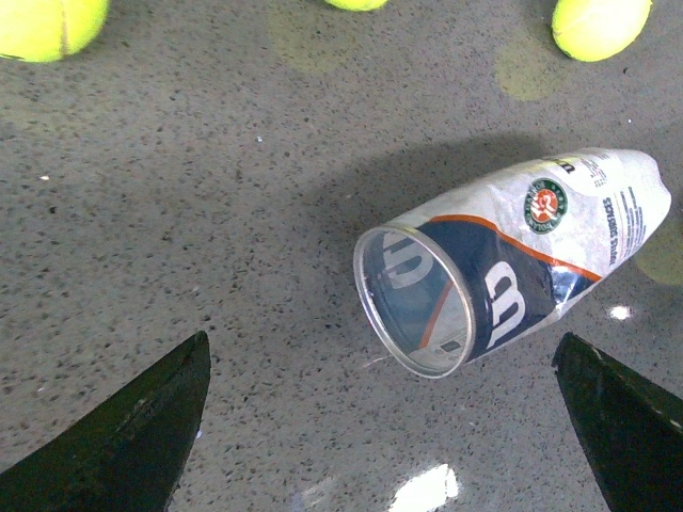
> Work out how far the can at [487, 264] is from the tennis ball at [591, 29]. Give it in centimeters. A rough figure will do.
27
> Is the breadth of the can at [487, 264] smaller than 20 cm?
yes
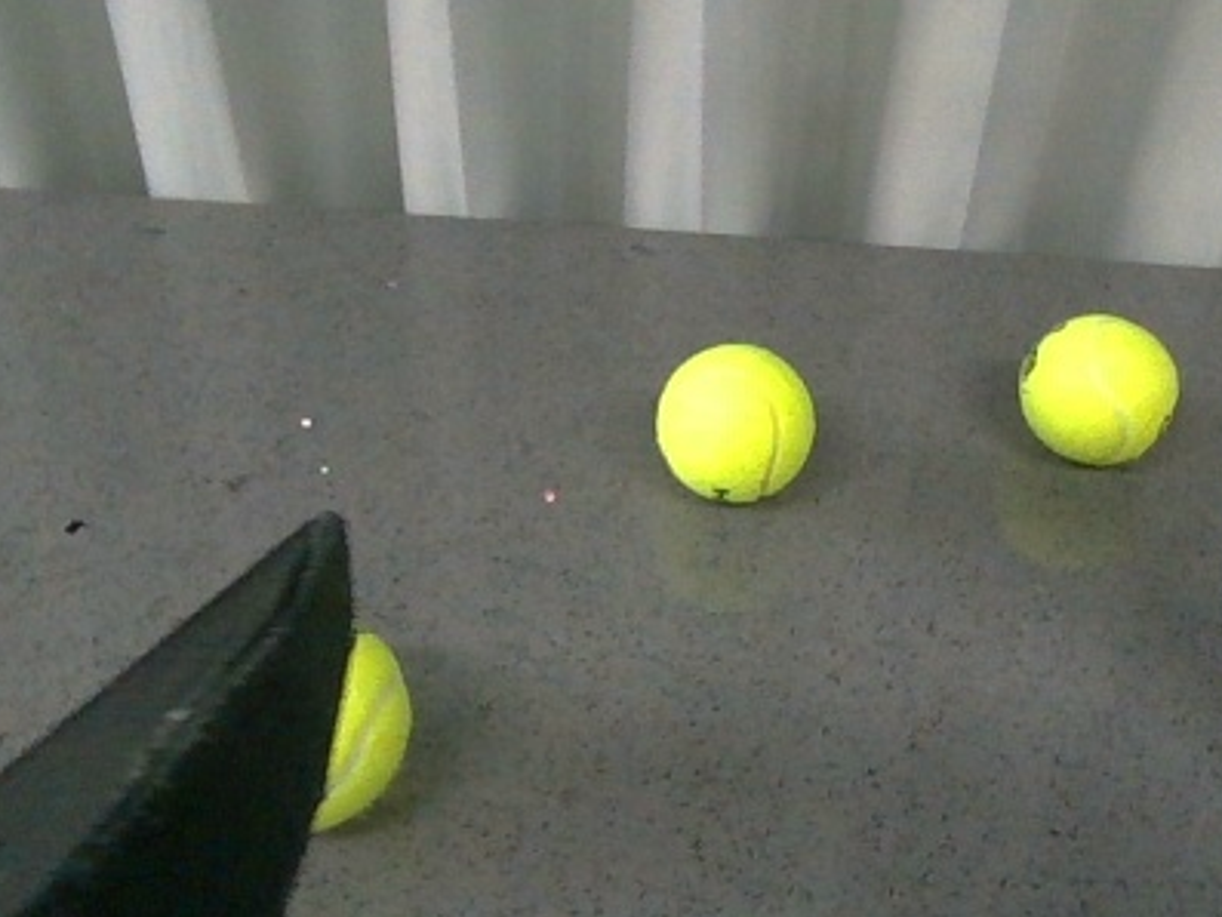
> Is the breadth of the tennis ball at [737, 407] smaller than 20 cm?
yes
